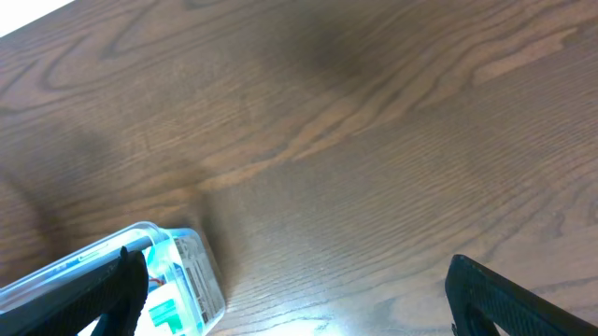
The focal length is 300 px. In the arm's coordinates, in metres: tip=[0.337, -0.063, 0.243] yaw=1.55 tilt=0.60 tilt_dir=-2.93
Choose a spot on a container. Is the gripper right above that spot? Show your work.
Container: pixel (183, 308)
Where the gripper would land: (333, 232)
Gap right in the image ≈ -0.143 m
Gap up in the image ≈ -0.071 m
Image right, in the arm's axes = (cos(yaw), sin(yaw)) = (cos(1.55), sin(1.55)) = (0.021, 1.000)
Image up, in the arm's axes = (-sin(yaw), cos(yaw)) = (-1.000, 0.021)
Move = gap right × image right + gap up × image up = -0.143 × (0.021, 1.000) + (-0.071) × (-1.000, 0.021) = (0.068, -0.144) m
Target = tip + move = (0.337, -0.063) + (0.068, -0.144) = (0.405, -0.207) m
Distance to move = √(0.068² + (-0.144)²) = 0.159 m
Lined up (within 0.02 m)? 0.159 ≥ 0.02, so no
